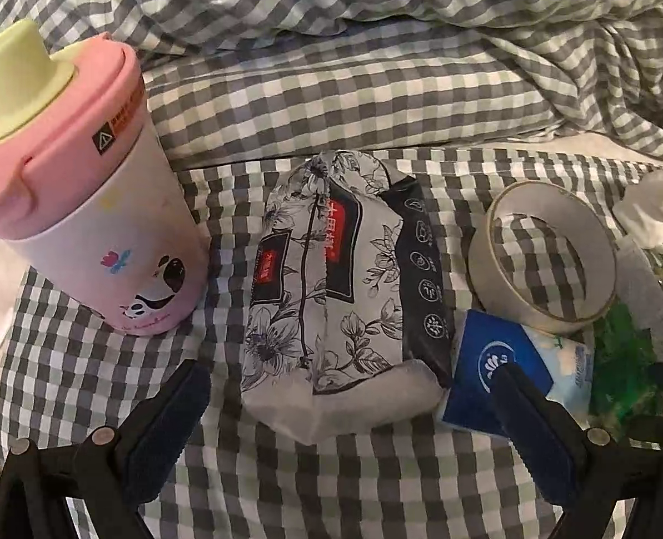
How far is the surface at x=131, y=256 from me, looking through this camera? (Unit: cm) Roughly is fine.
12
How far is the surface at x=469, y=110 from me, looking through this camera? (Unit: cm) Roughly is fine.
19
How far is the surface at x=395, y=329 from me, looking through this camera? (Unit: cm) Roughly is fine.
12
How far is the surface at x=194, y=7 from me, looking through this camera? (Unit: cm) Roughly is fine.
12
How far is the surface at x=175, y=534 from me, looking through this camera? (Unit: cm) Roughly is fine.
11
